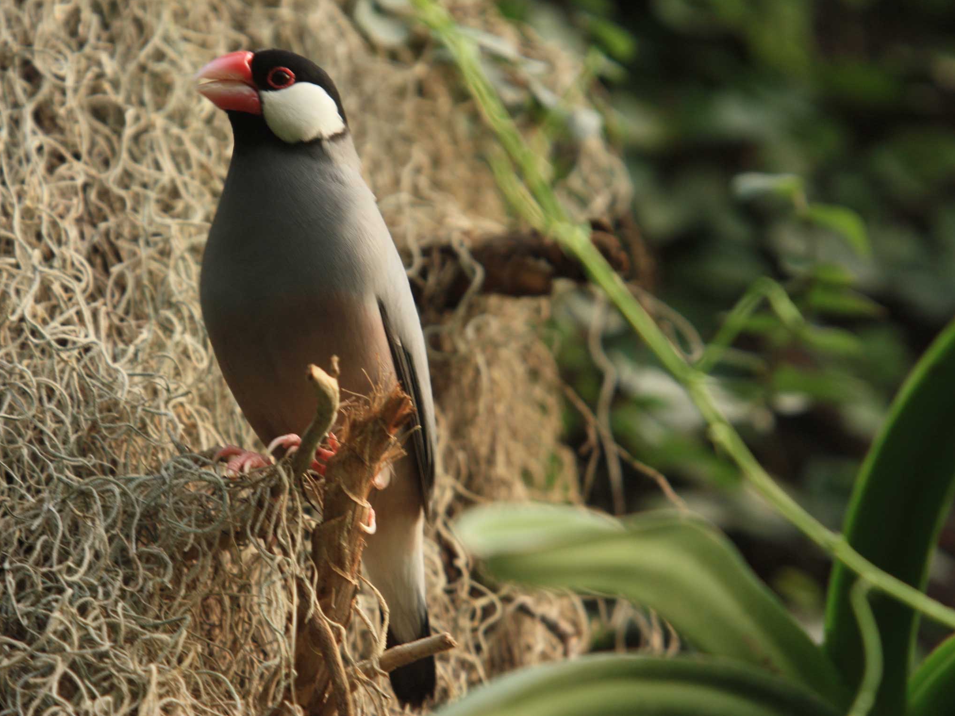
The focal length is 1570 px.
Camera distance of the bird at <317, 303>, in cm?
32.5 cm
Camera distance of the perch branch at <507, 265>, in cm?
39.3 cm
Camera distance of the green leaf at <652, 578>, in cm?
26.7 cm
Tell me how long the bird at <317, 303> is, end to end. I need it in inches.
5.6 in
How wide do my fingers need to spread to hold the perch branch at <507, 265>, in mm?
16 mm
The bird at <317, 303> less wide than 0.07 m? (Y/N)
Y
